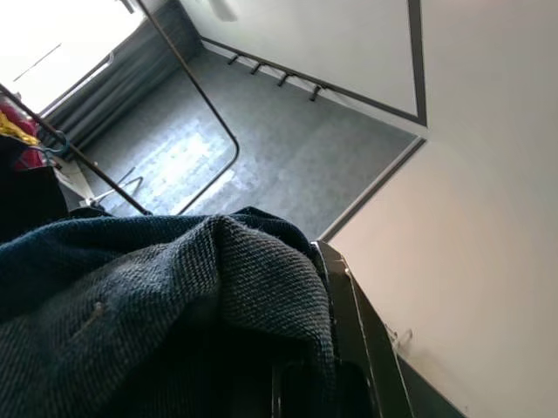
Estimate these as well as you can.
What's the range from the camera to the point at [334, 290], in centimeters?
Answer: 7.4 cm
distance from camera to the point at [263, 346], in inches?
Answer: 2.5 in
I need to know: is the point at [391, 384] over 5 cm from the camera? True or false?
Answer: true
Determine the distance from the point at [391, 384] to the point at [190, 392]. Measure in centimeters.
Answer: 3.5 cm
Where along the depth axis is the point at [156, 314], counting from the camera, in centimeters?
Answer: 5.8 cm
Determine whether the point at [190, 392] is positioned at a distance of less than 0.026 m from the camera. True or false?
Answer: false
